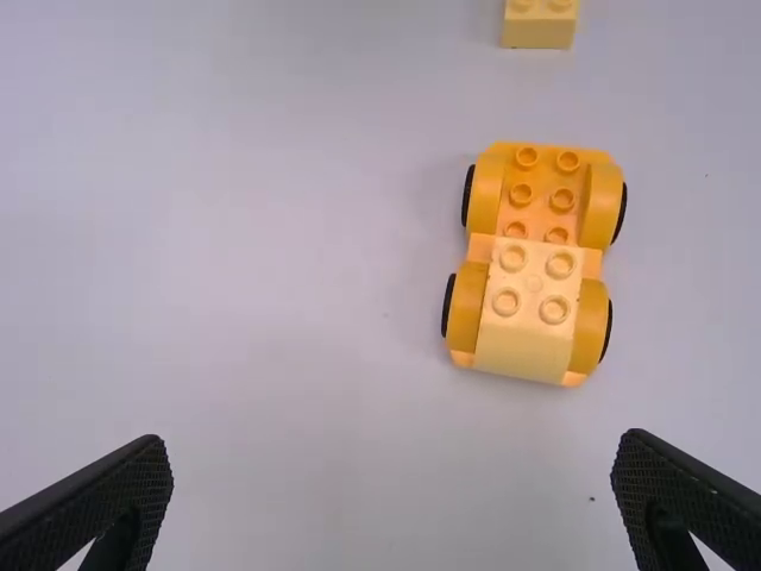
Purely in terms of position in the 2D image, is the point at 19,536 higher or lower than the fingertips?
lower
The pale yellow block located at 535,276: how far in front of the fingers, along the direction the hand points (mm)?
75 millimetres
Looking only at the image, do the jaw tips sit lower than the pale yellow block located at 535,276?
yes
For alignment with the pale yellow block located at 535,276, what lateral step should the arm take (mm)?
49 millimetres to the right
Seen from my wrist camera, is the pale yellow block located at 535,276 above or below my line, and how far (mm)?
7 millimetres up
